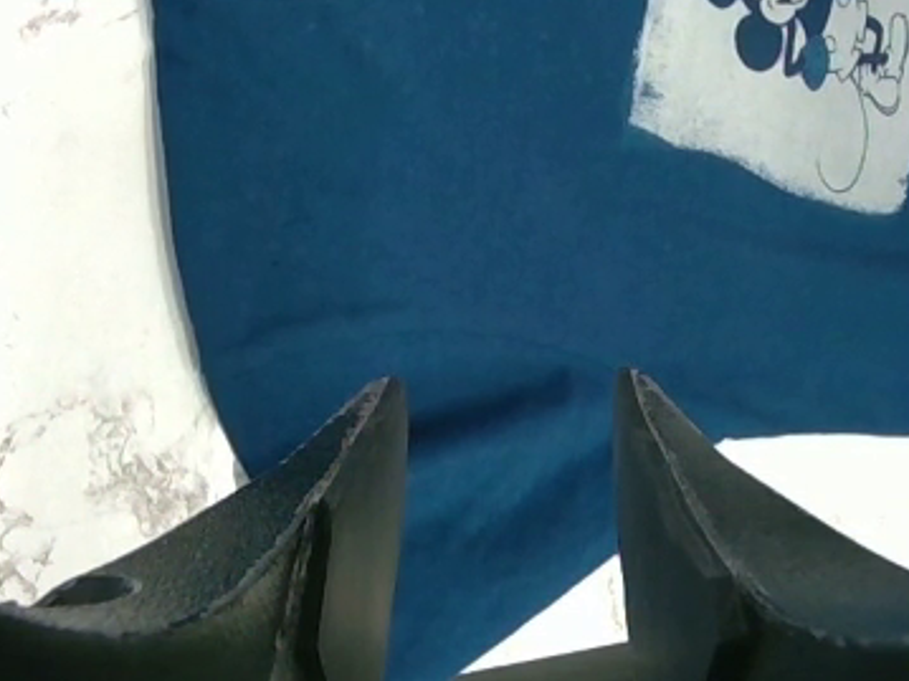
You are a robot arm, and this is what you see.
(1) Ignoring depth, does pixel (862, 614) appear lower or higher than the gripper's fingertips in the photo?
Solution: lower
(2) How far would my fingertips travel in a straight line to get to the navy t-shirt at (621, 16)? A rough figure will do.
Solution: 11 inches
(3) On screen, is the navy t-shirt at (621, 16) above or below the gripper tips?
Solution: above
